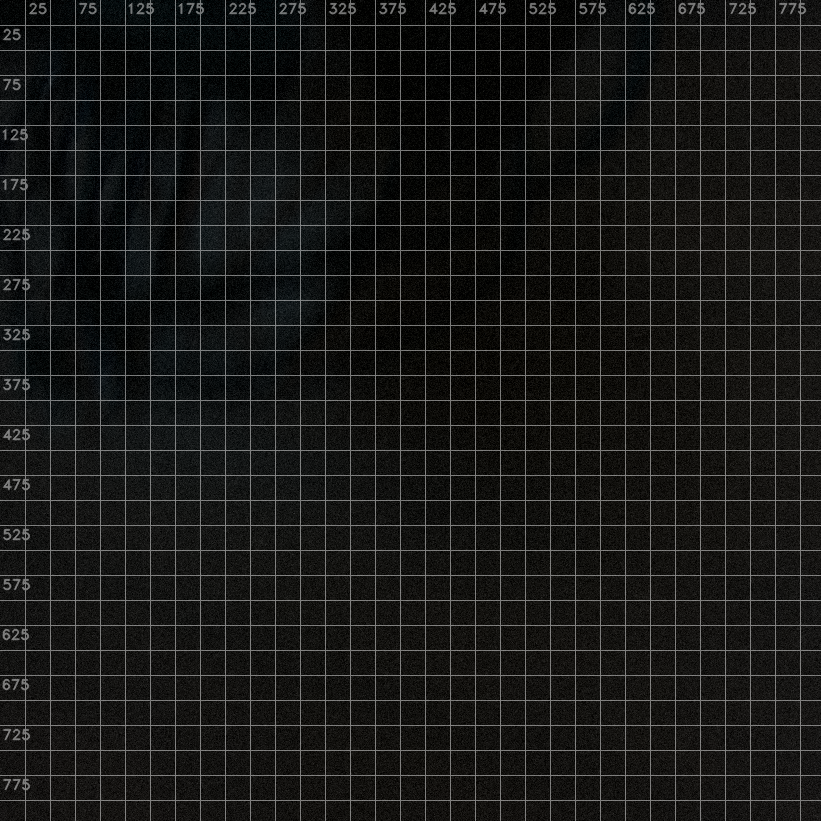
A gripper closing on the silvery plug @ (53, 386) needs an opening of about 1.7 cm.
